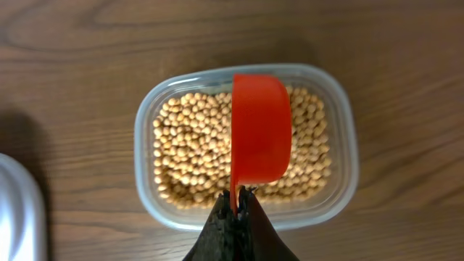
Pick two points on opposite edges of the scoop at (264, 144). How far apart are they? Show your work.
Actual span ≈ 2.7 cm
Endpoints: (231, 144), (291, 145)
Span in the image = sqrt((291 - 231)^2 + (145 - 144)^2) = 60 px
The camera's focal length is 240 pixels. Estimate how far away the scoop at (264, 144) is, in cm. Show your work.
Depth = focal length * actual span / span in the image = 240 * 2.7 / 60 = 10.8 cm
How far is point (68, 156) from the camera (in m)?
0.26
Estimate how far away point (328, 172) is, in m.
0.18
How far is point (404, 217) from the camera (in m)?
0.22
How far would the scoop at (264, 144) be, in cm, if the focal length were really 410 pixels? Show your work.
Depth = focal length * actual span / span in the image = 410 * 2.7 / 60 = 18.4 cm
